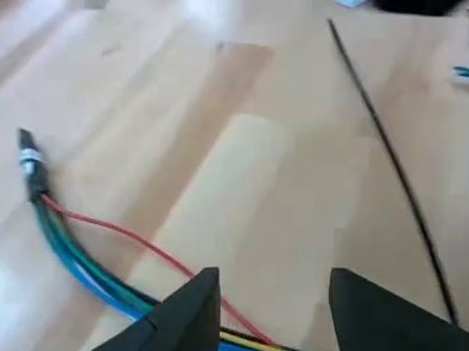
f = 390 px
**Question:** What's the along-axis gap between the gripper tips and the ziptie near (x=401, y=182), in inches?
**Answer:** Approximately 4.4 in.

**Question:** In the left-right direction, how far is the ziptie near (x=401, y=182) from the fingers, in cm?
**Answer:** Something like 7.8 cm right.

